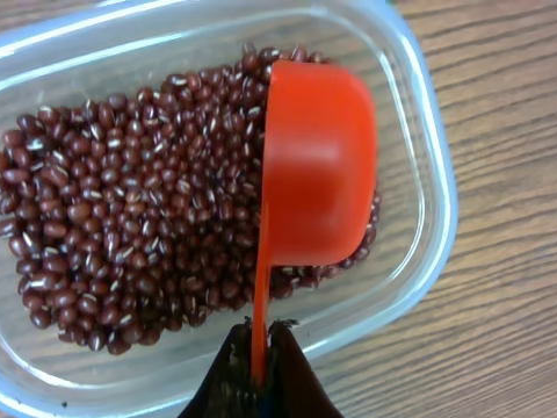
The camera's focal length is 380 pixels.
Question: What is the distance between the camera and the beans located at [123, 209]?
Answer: about 13.7 centimetres

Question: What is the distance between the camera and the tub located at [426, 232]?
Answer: about 20.3 centimetres

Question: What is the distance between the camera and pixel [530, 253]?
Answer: about 21.9 centimetres

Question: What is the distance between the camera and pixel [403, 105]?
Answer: about 19.7 centimetres

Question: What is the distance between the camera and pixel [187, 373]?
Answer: about 18.6 centimetres

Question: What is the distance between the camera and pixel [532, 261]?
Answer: about 21.9 centimetres

